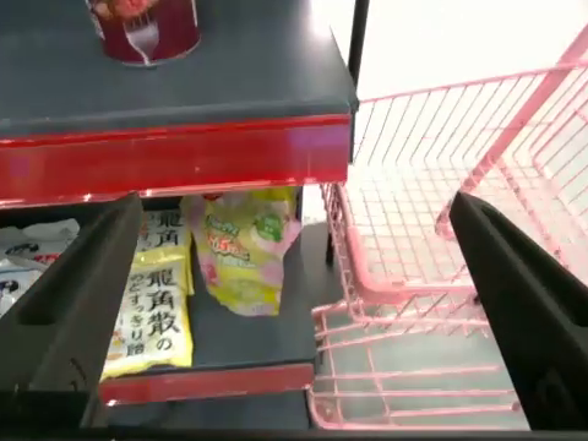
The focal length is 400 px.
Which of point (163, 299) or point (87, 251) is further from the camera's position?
point (163, 299)

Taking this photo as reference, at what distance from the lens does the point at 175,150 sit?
8.21 inches

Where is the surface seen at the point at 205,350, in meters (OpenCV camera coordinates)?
(-0.114, 0.166, 0.506)

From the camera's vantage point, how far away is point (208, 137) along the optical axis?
0.209m

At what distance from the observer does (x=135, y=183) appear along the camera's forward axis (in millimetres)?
213

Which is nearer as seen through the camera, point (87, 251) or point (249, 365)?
point (87, 251)

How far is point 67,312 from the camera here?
0.077m

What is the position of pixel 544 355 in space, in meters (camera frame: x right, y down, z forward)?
(0.050, 0.027, 0.085)

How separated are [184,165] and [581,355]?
0.184m

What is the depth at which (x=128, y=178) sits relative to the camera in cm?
21.1

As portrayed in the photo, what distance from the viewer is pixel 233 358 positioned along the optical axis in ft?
1.646

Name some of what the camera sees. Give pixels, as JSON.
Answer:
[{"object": "pink wire cart", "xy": [391, 294]}]

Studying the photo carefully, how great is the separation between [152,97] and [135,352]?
1.247 ft

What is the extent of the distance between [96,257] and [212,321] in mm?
459

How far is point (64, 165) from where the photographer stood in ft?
0.660

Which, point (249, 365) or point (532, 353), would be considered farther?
point (249, 365)

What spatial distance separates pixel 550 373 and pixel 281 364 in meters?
0.458

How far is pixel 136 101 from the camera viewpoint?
20.3 centimetres
